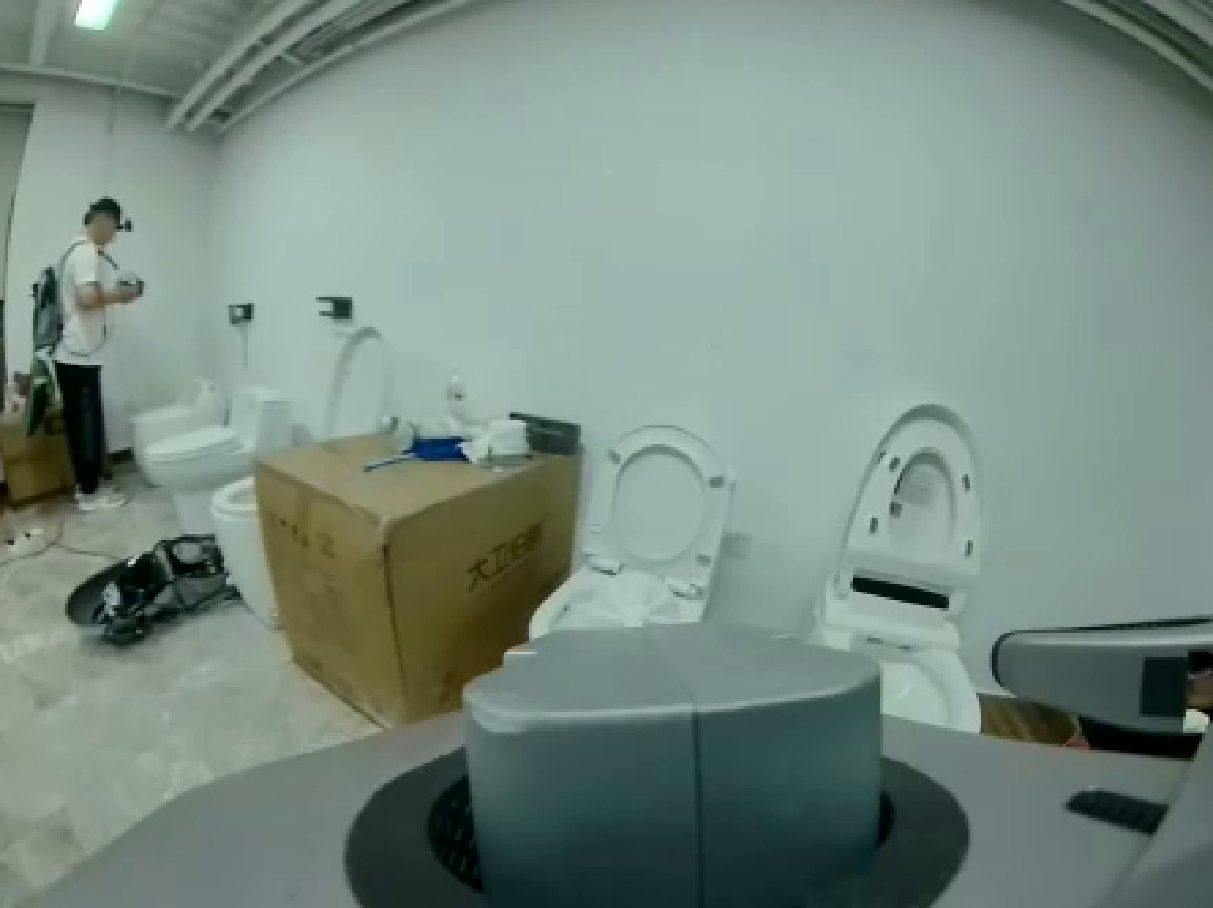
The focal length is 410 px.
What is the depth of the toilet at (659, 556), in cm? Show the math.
Actual size ≈ 36.9 cm
Edge pixels: (586, 523), (713, 580)
Size in pixels = √((713 − 586)² + (580 − 523)²) = 139 px
Distance = focal length × actual size / size in pixels = 410 × 36.9 / 139 = 108.8 cm
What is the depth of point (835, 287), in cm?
108.6
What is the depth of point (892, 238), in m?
1.008
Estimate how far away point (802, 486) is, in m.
1.236
